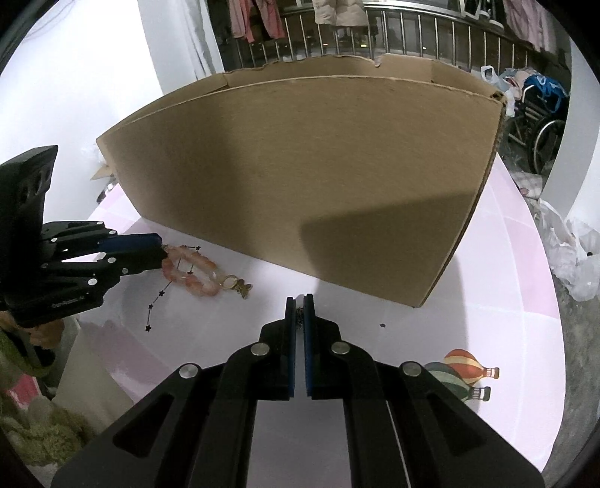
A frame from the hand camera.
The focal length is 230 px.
By my estimate, the surface at (250, 273) is 15 cm from the camera.
From the viewpoint of this photo, the surface at (480, 225) is 15 cm away.
The surface at (290, 368) is at a depth of 7 cm.
Checking the surface at (274, 217) against the surface at (165, 189), the one with less depth is the surface at (274, 217).
Looking through the camera, the surface at (255, 219) is about 12 cm away.
The surface at (272, 285) is at a depth of 15 cm.
The vector from the surface at (255, 219) to the surface at (272, 285) has a length of 5 cm.
The distance of the surface at (274, 217) from the surface at (250, 273) is about 6 cm.
